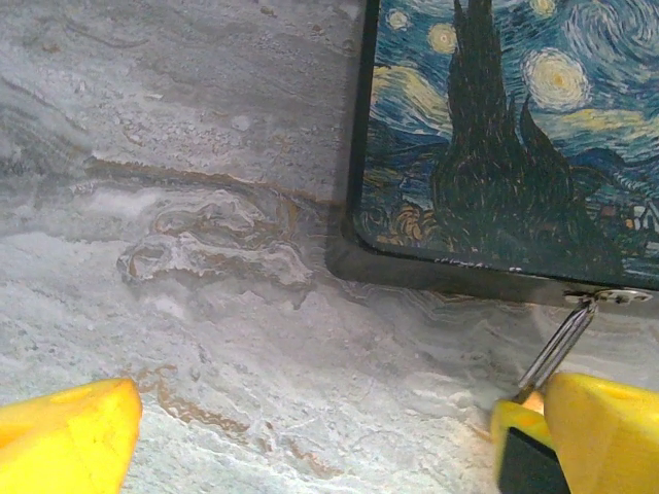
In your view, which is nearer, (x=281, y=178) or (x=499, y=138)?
(x=499, y=138)

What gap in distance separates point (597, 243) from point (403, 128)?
9.2 cm

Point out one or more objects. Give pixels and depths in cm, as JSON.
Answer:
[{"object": "shackle", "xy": [562, 345], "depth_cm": 20.2}]

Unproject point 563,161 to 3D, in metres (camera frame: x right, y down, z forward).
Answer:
(0.097, -0.037, 0.169)

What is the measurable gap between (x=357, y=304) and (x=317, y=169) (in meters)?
0.084

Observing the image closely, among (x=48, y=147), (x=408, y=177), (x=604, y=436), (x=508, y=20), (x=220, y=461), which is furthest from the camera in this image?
(x=48, y=147)

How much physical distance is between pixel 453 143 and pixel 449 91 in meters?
0.024

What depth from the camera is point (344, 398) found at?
0.717 ft

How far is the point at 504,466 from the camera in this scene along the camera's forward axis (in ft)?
0.621

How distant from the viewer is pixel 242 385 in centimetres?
21.3

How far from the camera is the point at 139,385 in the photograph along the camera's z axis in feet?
0.676

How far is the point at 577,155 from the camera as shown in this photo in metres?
0.170

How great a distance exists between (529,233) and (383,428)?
5.10 inches

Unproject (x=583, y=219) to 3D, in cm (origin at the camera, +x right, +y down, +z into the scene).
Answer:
(10.2, -1.1, 16.4)

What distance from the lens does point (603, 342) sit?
0.246m

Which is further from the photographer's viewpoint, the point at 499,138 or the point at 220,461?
the point at 220,461

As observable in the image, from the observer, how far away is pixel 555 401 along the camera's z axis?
0.090 meters

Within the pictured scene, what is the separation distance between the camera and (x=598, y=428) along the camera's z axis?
75mm
